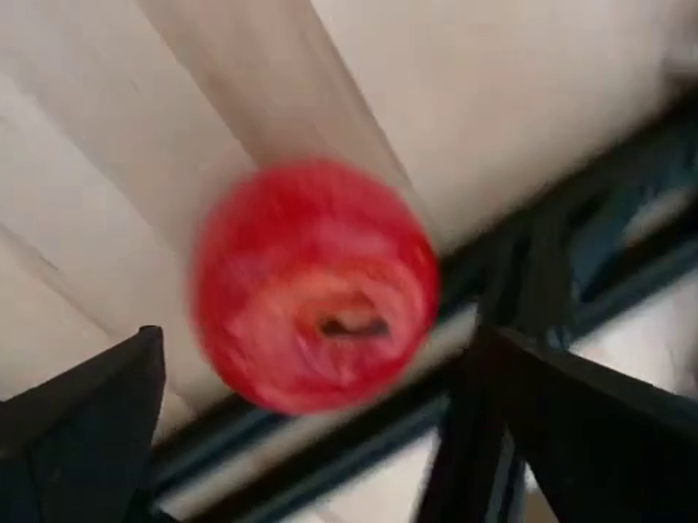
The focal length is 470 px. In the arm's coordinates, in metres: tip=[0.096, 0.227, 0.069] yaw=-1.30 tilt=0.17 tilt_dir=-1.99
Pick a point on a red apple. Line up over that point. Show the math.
Red apple: pixel (314, 285)
Where the gripper would land: (315, 288)
Offset right in the image ≈ 0.000 m
Offset up in the image ≈ 0.001 m
Image right, in the arm's axes = (cos(yaw), sin(yaw)) = (cos(-1.30), sin(-1.30)) = (0.267, -0.964)
Image up, in the arm's axes = (-sin(yaw), cos(yaw)) = (0.964, 0.267)
Move = offset right × image right + offset up × image up = 0.000 × (0.267, -0.964) + 0.001 × (0.964, 0.267) = (0.001, 0.000) m
Target = tip + move = (0.096, 0.227) + (0.001, 0.000) = (0.097, 0.227) m
Distance to move = √(0.001² + 0.000²) = 0.001 m
Lined up to begin with (within 0.02 m)? 0.001 < 0.02, so yes
